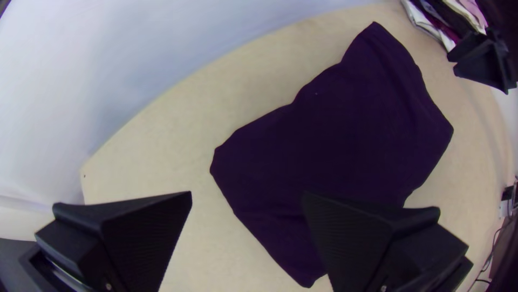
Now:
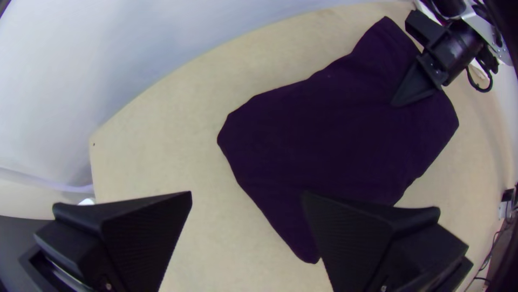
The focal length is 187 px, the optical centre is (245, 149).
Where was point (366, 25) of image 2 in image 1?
[350, 34]
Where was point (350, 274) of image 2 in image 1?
on the gripper
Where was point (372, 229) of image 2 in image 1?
on the gripper
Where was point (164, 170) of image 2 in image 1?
hidden
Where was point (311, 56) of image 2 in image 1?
[290, 78]
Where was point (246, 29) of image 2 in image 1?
[225, 49]
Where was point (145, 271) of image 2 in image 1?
on the gripper
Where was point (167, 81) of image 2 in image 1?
[146, 114]
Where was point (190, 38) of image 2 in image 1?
[168, 64]
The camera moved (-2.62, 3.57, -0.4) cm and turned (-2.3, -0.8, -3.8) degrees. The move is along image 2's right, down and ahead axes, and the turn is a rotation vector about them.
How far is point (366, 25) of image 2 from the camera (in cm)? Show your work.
In image 1: (350, 34)
Lens distortion: too large to triangulate
Estimated depth ≈ 25.2 cm
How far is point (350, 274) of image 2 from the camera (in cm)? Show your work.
In image 1: it moves with the camera, so can't triangulate
Estimated depth ≈ 5.5 cm
